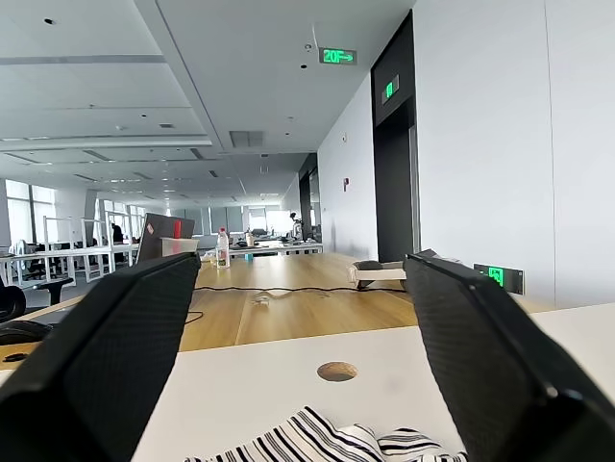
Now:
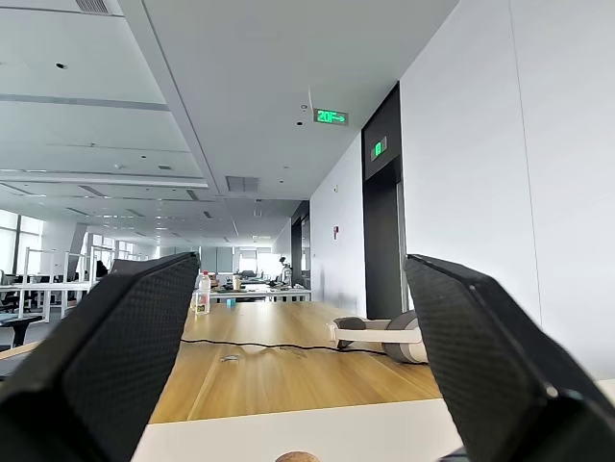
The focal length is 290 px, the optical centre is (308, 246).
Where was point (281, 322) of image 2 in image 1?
[299, 271]
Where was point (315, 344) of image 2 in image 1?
[335, 286]
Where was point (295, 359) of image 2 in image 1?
[319, 298]
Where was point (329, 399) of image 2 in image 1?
[356, 326]
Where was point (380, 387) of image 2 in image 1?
[400, 315]
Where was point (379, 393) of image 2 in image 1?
[400, 320]
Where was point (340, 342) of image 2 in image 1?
[360, 282]
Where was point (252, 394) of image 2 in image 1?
[286, 325]
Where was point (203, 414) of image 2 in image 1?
[247, 340]
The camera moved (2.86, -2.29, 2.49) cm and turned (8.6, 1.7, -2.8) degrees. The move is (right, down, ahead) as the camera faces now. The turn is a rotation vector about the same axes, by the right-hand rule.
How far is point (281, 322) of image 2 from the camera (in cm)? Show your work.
Same point in image 1: (299, 271)
Lens distortion: small
Corrected for the turn = (299, 271) rotated by (-8.6, -1.7, 2.8) degrees = (288, 315)
Parallax in x = 288 - 281 = 7 px, too small to triangulate
Depth by eye: about 110.5 cm
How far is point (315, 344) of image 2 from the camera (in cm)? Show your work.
Same point in image 1: (335, 286)
Lens distortion: small
Corrected for the turn = (335, 286) rotated by (-8.6, -1.7, 2.8) degrees = (324, 333)
Parallax in y = 333 - 344 = -11 px
Pixels from centre = 333 - 246 = 87 px
Depth = (focal length * move down - pixels from centre * move ahead) / parallax = (290 * (-2.29) - 87 * 2.49) / (-11) = (-664.1 - 216.63) / (-11) = -880.73 / (-11) = 80.1 cm
